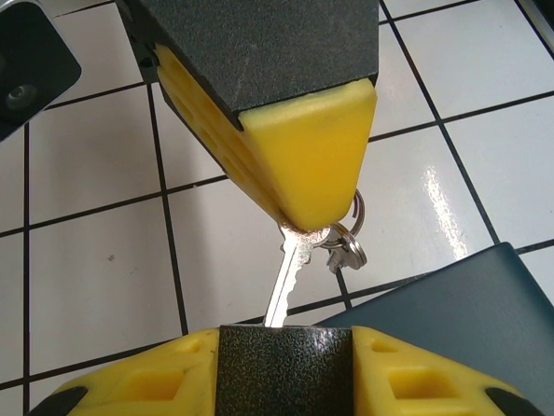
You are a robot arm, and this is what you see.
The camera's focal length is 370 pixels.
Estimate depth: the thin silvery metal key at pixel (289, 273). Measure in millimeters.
Approximately 99 millimeters.

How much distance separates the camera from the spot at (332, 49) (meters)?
Roughly 0.085 meters.

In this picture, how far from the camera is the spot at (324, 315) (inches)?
Depth: 8.6 inches.

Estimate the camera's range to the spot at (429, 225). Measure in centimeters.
It's roughly 23.5 centimeters from the lens.

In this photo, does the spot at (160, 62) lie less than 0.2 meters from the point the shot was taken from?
yes

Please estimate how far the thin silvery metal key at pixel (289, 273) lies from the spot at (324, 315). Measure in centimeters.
13.2 centimeters

